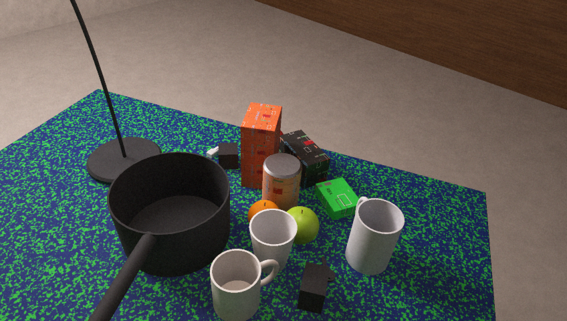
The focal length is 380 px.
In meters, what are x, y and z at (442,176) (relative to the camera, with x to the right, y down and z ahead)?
(0.799, 0.079, 1.911)

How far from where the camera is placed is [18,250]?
0.66m

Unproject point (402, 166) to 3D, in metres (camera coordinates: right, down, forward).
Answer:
(0.609, 0.033, 1.948)

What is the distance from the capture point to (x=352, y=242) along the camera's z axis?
658 millimetres

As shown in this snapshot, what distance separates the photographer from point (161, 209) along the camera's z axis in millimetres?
752

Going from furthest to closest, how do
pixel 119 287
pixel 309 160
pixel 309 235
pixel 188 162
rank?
1. pixel 309 160
2. pixel 188 162
3. pixel 309 235
4. pixel 119 287

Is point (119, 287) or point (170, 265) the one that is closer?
point (119, 287)

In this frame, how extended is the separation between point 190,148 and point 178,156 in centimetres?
19.3

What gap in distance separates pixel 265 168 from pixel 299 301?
244 mm

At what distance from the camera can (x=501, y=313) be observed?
134.7cm

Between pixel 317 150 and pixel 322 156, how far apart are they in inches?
0.86

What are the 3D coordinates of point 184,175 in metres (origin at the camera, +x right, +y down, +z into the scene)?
(-0.195, 0.030, 0.752)

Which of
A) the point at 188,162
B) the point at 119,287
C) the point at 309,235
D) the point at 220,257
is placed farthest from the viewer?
the point at 188,162

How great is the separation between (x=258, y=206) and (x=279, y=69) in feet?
7.01

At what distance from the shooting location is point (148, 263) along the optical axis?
2.033 ft

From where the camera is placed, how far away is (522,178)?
194.0cm

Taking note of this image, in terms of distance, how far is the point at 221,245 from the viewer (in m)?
0.68

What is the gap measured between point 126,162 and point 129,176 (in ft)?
0.53

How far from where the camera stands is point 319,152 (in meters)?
0.82

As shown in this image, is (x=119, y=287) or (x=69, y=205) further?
(x=69, y=205)

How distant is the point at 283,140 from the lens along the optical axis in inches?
33.44

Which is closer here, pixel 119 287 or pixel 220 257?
pixel 119 287

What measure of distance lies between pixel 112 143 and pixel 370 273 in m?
0.63
